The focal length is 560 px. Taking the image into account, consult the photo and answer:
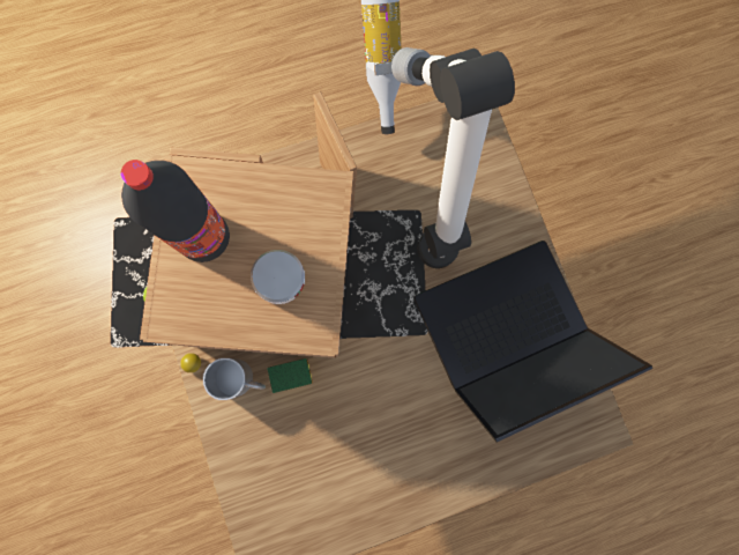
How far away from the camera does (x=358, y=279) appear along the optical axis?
1263mm

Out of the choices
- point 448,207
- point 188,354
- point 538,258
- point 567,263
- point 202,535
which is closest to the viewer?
point 448,207

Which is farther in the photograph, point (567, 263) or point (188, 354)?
point (567, 263)

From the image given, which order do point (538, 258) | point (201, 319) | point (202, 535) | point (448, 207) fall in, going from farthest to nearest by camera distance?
1. point (202, 535)
2. point (538, 258)
3. point (448, 207)
4. point (201, 319)

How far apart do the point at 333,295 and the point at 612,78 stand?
1.82 m

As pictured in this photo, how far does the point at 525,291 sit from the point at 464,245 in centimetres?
22.7

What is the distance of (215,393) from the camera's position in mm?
1139

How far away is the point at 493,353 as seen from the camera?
1.24 meters

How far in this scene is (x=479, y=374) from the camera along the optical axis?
123.3 cm

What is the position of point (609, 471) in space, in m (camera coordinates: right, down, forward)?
(0.844, 0.681, 1.957)

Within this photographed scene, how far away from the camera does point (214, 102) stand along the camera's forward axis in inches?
82.12

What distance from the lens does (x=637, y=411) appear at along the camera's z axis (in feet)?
6.55

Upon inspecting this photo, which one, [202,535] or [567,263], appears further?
[567,263]

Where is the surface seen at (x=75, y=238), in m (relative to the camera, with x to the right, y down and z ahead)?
(-1.048, -0.138, 1.981)

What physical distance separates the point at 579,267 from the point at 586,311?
16.4 cm

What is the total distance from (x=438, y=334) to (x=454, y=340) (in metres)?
0.04

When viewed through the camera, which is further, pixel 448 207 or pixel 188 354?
pixel 188 354

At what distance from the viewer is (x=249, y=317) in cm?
90.4

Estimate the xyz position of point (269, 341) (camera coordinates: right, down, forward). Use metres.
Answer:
(-0.162, 0.104, 0.900)

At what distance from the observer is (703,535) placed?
1941 millimetres

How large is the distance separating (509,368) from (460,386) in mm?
117

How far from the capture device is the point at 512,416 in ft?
3.52

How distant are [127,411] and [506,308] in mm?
1363
